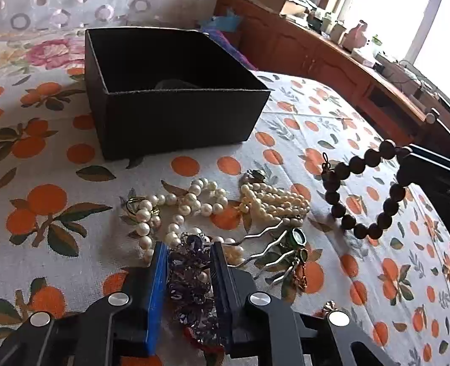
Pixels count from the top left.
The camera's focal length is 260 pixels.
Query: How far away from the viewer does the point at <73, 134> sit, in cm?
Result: About 17.3 cm from the camera.
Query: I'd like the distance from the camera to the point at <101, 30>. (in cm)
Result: Depth: 19.1 cm.
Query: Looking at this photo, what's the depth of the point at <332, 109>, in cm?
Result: I'd estimate 37.4 cm.
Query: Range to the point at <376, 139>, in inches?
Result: Roughly 14.7 in.
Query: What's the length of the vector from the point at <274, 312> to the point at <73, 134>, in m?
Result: Around 0.184 m, point to point.
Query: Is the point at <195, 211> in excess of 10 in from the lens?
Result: No
